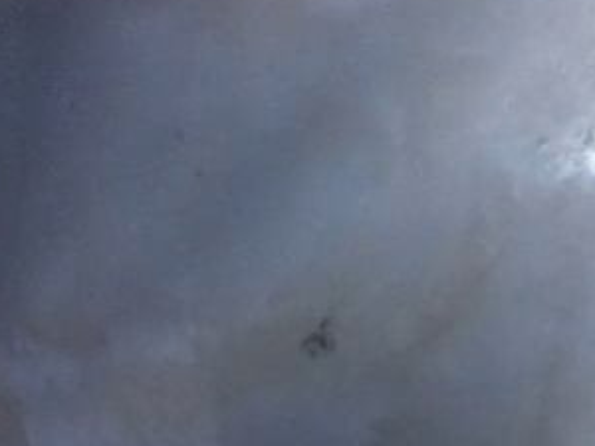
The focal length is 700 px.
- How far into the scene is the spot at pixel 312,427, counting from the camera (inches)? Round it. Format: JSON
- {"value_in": 3}
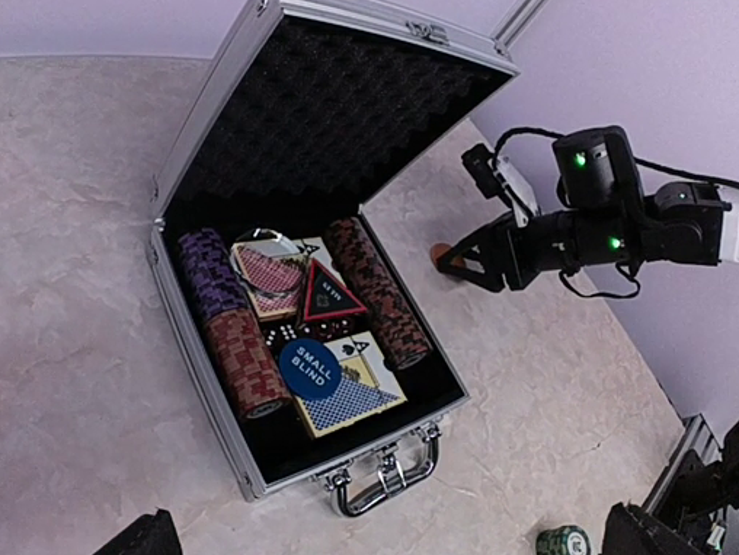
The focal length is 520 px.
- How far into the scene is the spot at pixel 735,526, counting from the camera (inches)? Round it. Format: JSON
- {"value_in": 23}
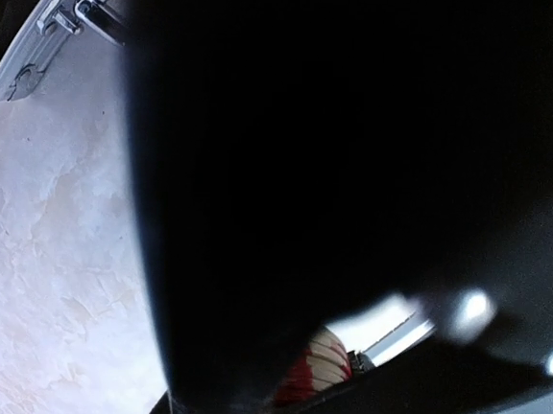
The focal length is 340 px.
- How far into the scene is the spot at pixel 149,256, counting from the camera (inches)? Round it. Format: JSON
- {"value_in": 6}
